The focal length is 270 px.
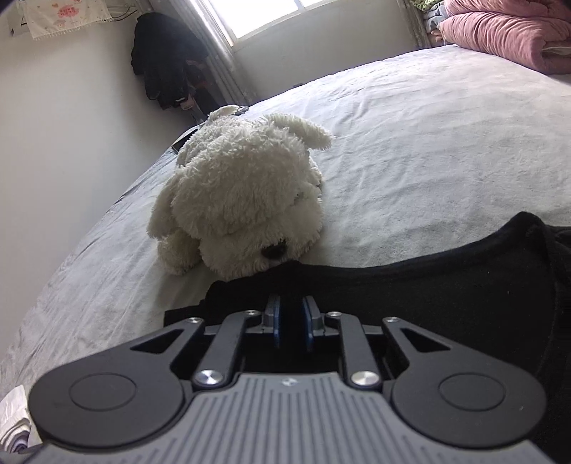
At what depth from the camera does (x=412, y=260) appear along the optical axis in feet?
0.515

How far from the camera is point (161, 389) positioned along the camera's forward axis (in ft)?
0.161

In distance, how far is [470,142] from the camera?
8.84 inches

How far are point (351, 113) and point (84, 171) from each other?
1.642 metres

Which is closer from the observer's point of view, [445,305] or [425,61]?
[445,305]

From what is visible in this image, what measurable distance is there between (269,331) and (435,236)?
0.136m

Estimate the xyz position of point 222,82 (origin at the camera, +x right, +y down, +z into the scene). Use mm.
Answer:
(-548, -1299, 1927)

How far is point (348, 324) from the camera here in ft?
0.292

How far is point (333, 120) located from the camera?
0.449 metres

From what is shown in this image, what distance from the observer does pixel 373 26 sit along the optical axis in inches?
57.24

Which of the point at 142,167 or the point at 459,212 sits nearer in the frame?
the point at 459,212

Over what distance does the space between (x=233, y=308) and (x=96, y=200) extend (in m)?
1.692

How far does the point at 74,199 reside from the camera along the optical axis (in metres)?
1.209

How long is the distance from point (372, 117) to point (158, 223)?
355mm

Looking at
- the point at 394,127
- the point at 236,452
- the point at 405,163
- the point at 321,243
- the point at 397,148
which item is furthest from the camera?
the point at 394,127

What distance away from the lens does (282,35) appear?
169.0 centimetres

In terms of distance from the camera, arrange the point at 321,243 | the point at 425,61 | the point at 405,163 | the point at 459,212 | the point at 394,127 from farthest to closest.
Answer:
the point at 425,61, the point at 394,127, the point at 405,163, the point at 321,243, the point at 459,212

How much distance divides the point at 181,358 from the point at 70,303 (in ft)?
1.767

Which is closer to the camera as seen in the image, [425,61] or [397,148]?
[397,148]

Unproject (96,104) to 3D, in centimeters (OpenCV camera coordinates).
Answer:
(-135.2, -93.6, 134.2)

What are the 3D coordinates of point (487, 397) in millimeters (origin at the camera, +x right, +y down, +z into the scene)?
(47, 38, 40)

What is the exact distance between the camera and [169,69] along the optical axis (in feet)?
5.315

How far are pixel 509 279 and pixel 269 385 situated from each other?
0.144 m
